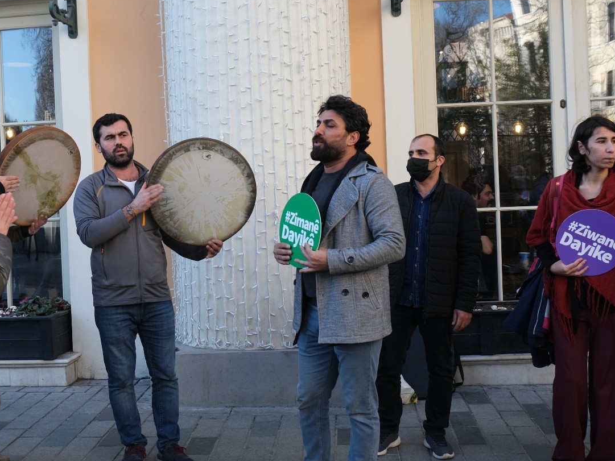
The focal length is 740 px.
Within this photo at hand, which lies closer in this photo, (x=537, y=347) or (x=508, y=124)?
(x=537, y=347)

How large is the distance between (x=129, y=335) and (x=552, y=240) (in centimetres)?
233

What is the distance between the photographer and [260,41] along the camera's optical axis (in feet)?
16.0

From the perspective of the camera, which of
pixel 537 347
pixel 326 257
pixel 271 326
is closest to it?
pixel 326 257

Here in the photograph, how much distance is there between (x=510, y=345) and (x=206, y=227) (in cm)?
277

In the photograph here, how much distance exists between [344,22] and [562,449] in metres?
3.09

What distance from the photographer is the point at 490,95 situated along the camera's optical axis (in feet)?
19.4

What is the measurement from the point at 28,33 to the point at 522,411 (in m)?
4.90

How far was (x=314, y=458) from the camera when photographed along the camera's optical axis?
3638mm

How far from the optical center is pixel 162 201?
13.1 feet

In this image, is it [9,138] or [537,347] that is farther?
[9,138]

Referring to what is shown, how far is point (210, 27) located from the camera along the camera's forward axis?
4.91m

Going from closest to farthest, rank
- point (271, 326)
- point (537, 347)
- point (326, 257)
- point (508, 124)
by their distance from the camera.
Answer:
point (326, 257)
point (537, 347)
point (271, 326)
point (508, 124)

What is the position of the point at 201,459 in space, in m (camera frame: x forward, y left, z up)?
(4.22, 0.59, -1.29)

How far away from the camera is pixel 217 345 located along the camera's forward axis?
16.7 feet

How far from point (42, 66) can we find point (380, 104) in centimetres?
288

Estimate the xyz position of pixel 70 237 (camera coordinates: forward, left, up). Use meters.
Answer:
(5.91, 1.88, -0.06)

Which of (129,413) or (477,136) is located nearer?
(129,413)

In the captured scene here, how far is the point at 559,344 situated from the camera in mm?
3849

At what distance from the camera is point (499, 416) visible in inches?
192

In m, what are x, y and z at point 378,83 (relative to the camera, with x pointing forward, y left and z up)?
(5.66, -0.55, 1.13)

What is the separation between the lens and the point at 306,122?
4.93 metres

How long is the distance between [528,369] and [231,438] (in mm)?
2362
